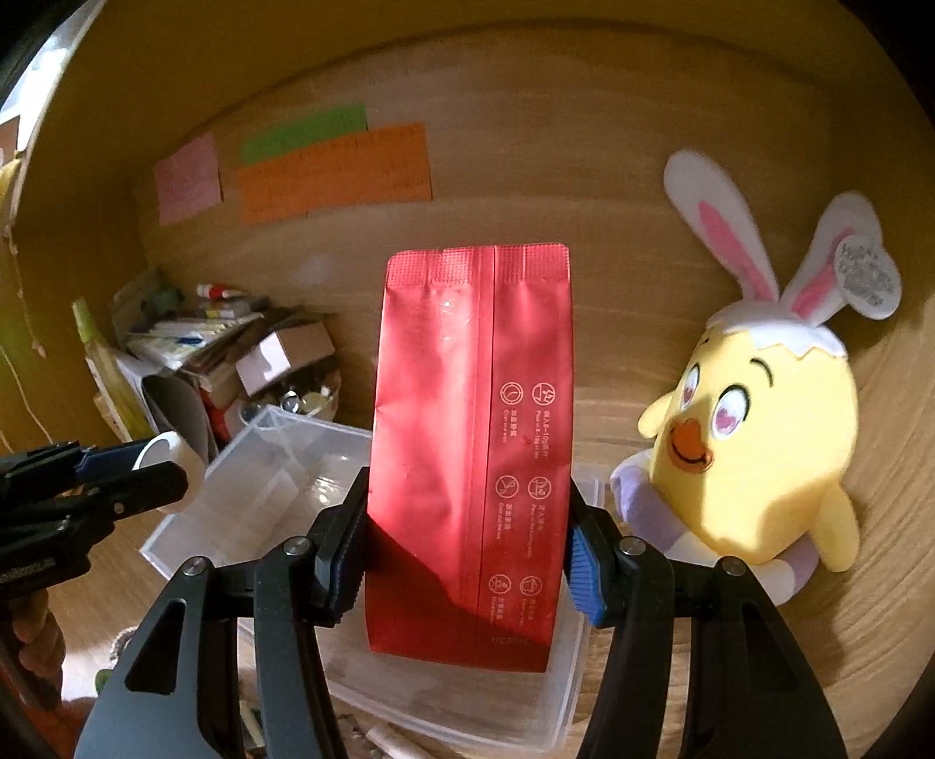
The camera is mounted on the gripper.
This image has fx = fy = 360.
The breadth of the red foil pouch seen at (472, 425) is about 5 centimeters.
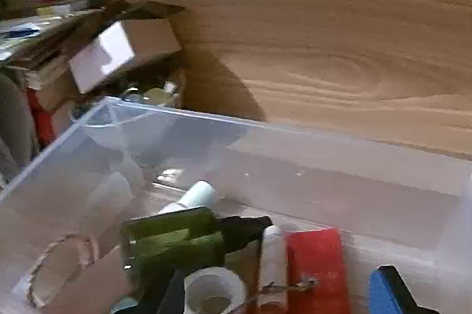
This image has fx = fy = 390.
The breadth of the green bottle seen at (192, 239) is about 3 centimeters.
